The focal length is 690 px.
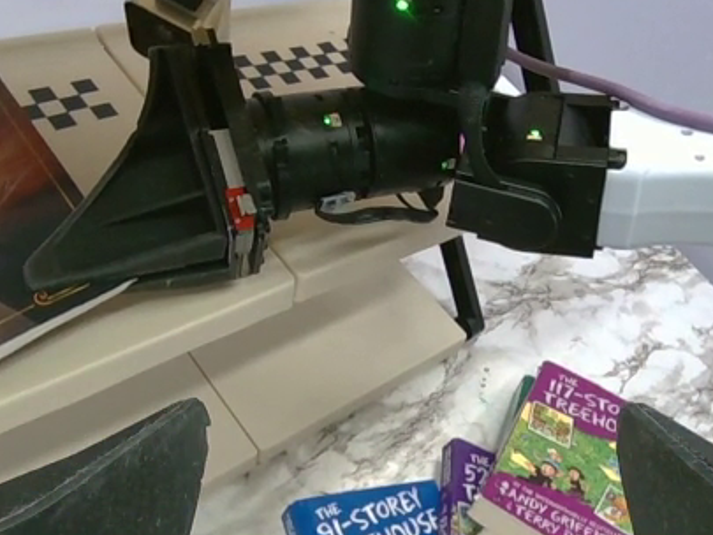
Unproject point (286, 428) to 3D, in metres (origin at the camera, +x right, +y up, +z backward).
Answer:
(-0.055, -0.128, -0.550)

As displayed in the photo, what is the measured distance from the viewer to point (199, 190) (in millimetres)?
318

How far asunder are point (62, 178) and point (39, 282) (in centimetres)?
7.0

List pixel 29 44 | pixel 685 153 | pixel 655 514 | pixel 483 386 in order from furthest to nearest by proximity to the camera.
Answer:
pixel 483 386 > pixel 29 44 > pixel 685 153 > pixel 655 514

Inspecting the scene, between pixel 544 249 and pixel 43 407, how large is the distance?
24.7 cm

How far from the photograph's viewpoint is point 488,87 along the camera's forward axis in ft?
1.070

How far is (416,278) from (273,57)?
11.38 inches

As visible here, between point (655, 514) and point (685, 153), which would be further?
point (685, 153)

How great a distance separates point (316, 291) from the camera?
0.398 metres

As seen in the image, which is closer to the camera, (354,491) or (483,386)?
(354,491)

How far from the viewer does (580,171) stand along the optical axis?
317 millimetres

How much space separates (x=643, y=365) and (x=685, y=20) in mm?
422

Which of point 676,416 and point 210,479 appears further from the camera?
point 676,416

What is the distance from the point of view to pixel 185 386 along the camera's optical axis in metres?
0.558

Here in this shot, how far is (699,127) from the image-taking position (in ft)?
1.061

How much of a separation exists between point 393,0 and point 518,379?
0.452 meters

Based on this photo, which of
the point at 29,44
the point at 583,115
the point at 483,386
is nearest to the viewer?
the point at 583,115

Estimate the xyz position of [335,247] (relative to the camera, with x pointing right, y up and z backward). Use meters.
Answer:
(-0.011, 0.011, -0.402)

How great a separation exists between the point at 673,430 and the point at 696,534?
0.023 m

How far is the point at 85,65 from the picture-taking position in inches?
18.31

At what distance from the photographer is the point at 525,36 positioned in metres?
0.509

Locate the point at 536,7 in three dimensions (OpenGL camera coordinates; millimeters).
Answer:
(129, 185, -496)

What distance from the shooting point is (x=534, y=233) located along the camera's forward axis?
13.02 inches
